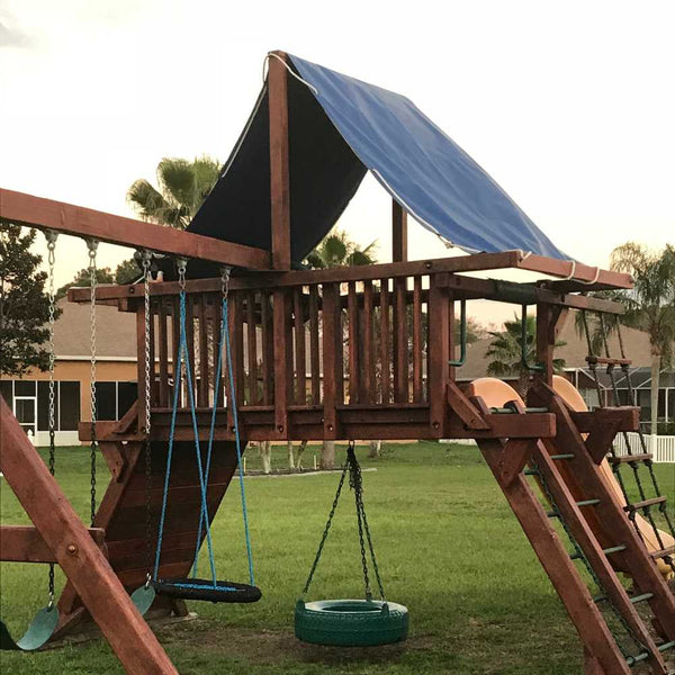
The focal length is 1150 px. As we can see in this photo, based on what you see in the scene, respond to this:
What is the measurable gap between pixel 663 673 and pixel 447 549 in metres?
6.52

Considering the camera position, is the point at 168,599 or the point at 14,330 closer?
the point at 168,599

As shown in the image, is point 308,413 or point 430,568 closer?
point 308,413

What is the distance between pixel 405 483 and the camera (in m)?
24.5

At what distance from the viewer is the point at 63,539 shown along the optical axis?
545 cm

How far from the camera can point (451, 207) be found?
8.02 meters

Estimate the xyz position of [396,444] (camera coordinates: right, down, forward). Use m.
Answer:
(2.18, 3.96, 42.56)

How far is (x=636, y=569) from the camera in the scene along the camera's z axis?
8367 millimetres

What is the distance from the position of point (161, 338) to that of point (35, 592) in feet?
14.0

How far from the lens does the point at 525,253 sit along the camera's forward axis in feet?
22.9

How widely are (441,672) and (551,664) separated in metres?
0.82

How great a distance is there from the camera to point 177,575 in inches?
368

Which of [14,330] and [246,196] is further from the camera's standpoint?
[14,330]

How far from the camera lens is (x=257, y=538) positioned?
15.2 metres

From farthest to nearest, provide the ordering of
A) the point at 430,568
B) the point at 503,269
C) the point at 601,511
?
the point at 430,568 → the point at 601,511 → the point at 503,269

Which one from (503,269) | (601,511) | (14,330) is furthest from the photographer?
(14,330)

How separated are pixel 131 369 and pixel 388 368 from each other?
3437 centimetres

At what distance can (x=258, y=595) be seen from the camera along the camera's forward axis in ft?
20.0

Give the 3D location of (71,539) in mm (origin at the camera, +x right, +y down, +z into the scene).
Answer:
(-1252, 950, 5434)

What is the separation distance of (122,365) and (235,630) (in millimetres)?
32094

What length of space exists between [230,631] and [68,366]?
3216 cm

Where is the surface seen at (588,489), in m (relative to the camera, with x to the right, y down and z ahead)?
(1.85, 1.12, 8.48)

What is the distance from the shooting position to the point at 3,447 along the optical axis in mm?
5520
